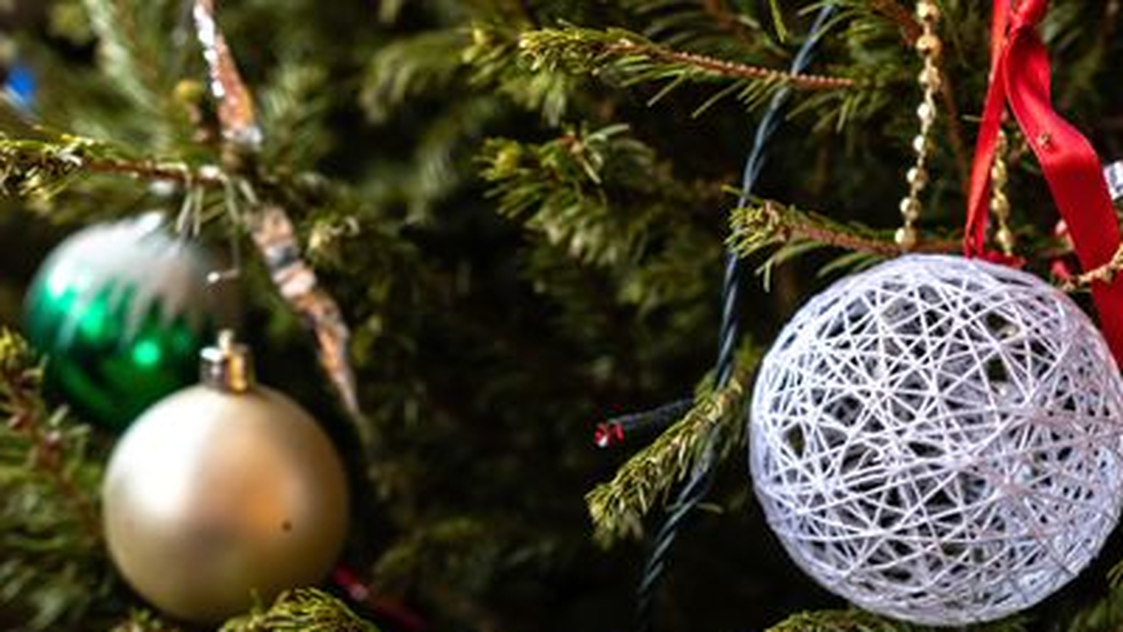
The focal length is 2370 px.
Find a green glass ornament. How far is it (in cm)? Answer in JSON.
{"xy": [122, 316], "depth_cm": 63.9}
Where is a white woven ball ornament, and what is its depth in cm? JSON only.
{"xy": [941, 439], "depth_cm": 47.1}
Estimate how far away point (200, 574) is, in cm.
57.1
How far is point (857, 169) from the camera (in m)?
0.588
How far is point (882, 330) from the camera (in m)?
0.476
